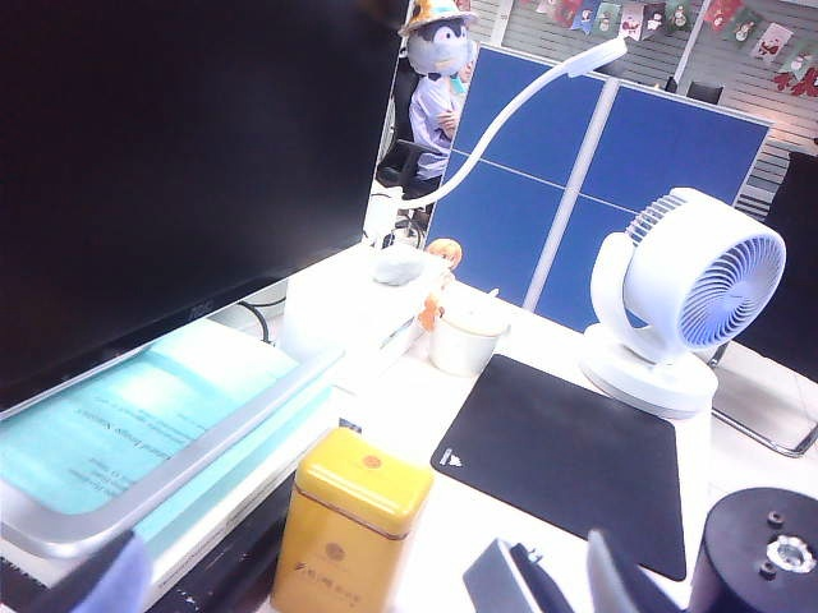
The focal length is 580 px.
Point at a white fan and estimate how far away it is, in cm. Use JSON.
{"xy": [683, 299], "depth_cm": 75.6}
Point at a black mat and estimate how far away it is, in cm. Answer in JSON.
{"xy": [569, 454], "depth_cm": 69.6}
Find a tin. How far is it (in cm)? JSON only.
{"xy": [352, 516], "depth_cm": 37.4}
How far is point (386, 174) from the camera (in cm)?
339.5
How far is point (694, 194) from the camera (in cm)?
83.2
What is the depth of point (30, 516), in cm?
33.0
